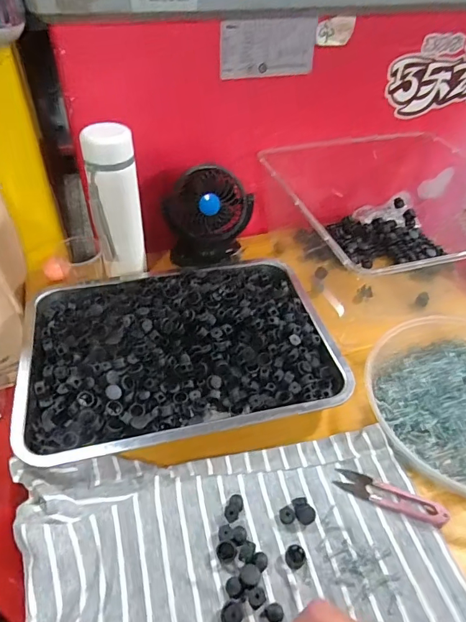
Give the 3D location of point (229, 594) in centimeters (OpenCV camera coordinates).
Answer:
(-0.3, 22.7, 35.7)

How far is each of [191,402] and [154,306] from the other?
4.74 inches

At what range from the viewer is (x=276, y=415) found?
1.457 feet

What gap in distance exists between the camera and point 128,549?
1.266 ft

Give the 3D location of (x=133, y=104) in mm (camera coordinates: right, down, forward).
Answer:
(-127, -264, 571)

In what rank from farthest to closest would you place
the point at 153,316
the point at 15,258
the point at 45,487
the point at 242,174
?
the point at 242,174, the point at 15,258, the point at 153,316, the point at 45,487

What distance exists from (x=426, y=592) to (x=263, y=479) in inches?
6.34

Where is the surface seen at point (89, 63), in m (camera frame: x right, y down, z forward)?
(-0.169, -0.291, 0.526)

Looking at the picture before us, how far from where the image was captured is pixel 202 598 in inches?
14.26

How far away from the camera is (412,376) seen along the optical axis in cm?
49.9

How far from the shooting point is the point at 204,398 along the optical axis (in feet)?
1.594

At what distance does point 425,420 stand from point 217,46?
49.9cm

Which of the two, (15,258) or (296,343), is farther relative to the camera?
(15,258)

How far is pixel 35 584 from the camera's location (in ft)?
1.162

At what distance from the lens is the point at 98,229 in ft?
1.874

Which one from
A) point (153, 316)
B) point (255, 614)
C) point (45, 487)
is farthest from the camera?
point (153, 316)

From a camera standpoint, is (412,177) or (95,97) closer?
(95,97)

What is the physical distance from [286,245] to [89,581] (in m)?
0.493

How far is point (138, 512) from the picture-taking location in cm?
40.9

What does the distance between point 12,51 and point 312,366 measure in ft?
1.561

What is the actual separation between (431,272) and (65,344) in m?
0.519

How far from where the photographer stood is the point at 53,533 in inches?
15.01

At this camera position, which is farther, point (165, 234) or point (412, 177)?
point (412, 177)
